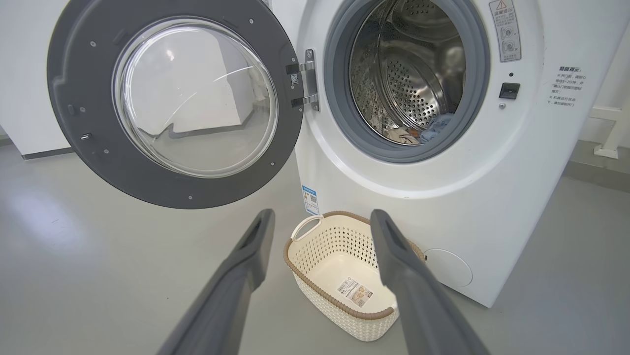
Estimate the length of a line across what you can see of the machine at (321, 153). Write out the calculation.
Real size ≈ 71.5 cm
Edges: (77, 153), (569, 153)
Size in pixels = 569 − 77 = 492 px
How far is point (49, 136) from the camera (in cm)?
162.1
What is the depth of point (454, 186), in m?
0.43
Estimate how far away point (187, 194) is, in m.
0.50
